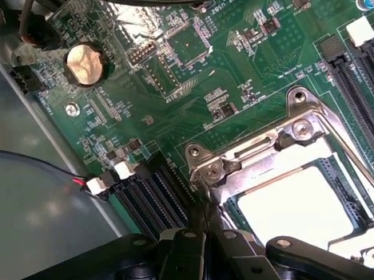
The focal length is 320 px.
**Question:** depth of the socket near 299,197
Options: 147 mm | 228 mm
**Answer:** 147 mm

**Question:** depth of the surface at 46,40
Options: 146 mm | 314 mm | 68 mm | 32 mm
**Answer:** 146 mm

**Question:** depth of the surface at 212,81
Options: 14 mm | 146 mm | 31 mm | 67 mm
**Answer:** 146 mm

